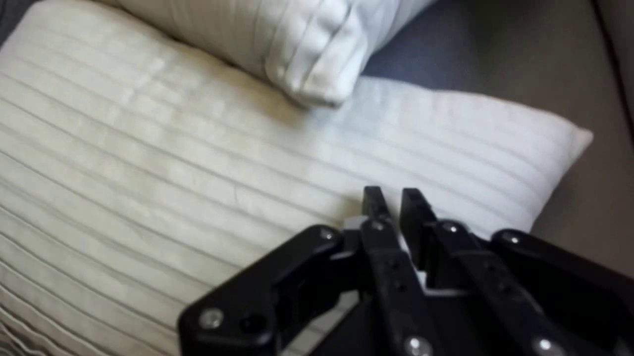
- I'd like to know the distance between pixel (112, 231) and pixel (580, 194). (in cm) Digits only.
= 36.4
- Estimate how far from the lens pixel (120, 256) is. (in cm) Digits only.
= 19.7
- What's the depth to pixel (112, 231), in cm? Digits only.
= 20.2
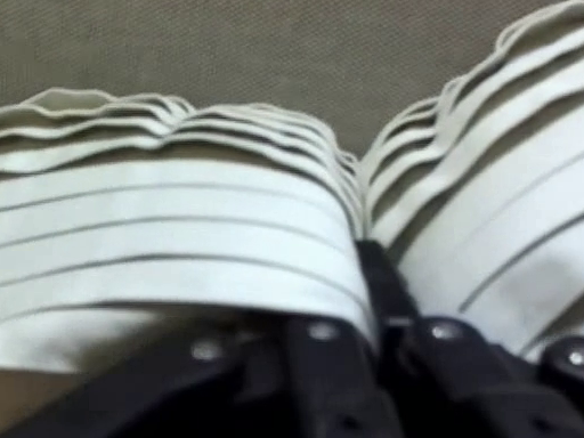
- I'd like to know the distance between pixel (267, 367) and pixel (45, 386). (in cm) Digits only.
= 4.1
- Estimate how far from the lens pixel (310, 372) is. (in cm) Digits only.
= 11.5
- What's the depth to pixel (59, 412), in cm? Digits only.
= 10.3
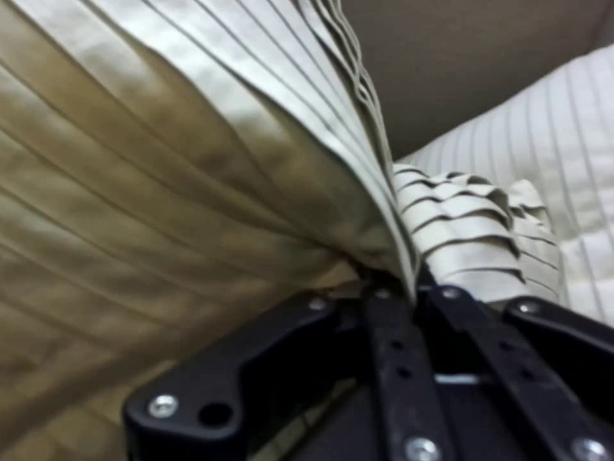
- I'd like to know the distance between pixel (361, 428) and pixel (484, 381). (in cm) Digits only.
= 2.8
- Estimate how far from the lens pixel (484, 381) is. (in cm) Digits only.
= 9.4
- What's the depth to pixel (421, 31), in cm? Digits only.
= 37.1
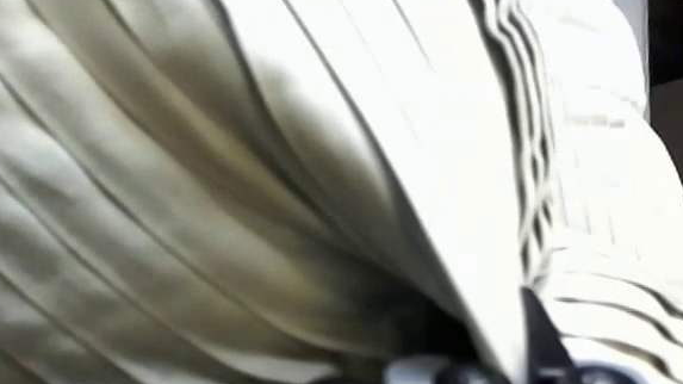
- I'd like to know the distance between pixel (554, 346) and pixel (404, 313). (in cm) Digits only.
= 2.5
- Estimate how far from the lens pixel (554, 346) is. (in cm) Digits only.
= 14.2
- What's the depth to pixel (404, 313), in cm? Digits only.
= 14.6
